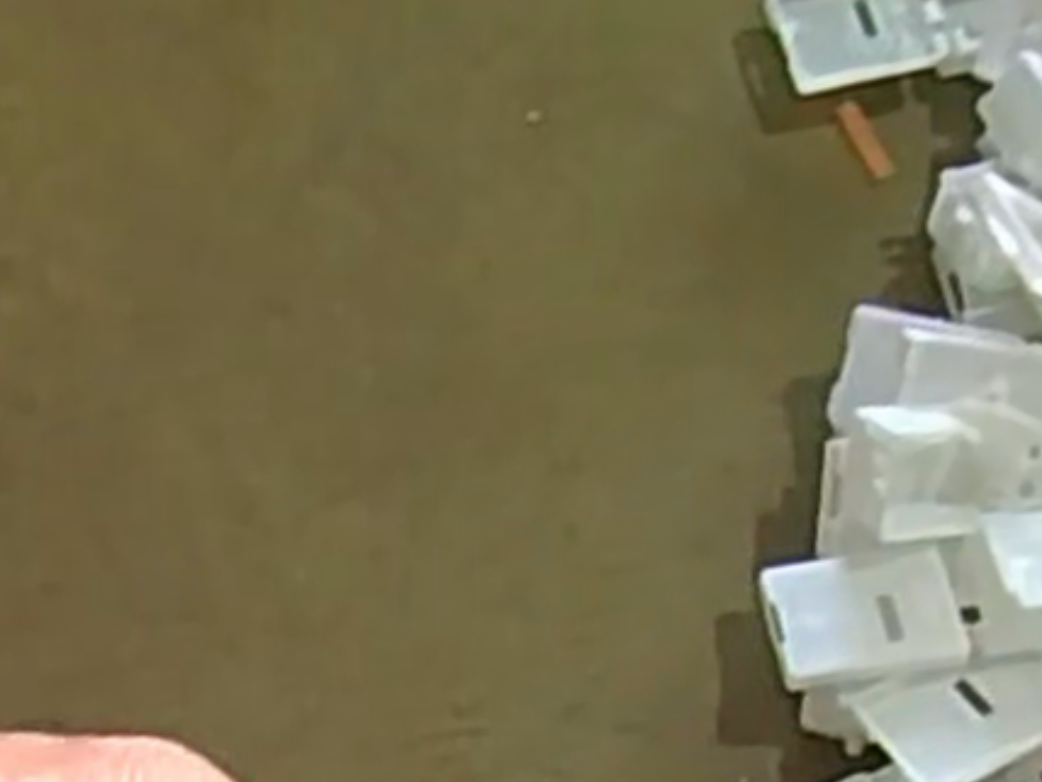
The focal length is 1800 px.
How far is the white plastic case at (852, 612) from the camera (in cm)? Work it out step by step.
Endpoints: (768, 633), (958, 602)
True size ≈ 2.8 cm
Size in the image = sqrt((958 - 768)^2 + (633 - 602)^2) = 193 px
Depth = focal length * true size / size in the image = 1800 * 2.8 / 193 = 26.1 cm
